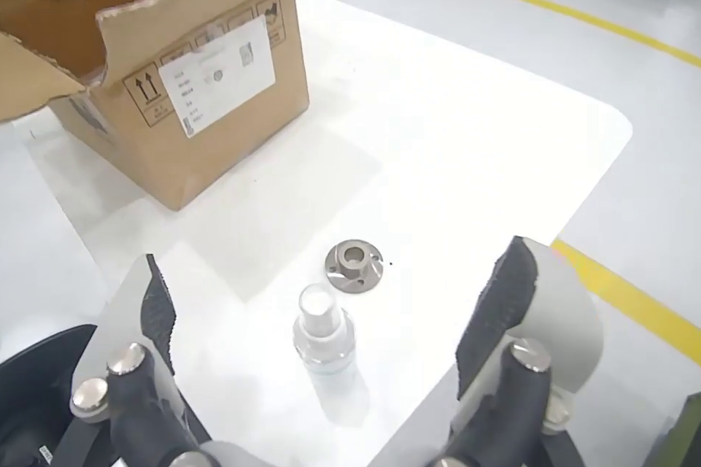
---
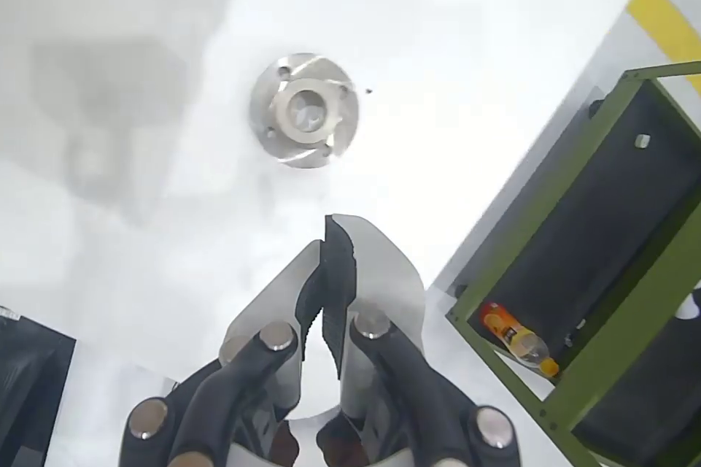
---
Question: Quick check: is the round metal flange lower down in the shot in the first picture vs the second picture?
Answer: yes

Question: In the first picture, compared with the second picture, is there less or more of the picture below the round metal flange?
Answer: less

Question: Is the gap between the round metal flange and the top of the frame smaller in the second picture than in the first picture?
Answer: yes

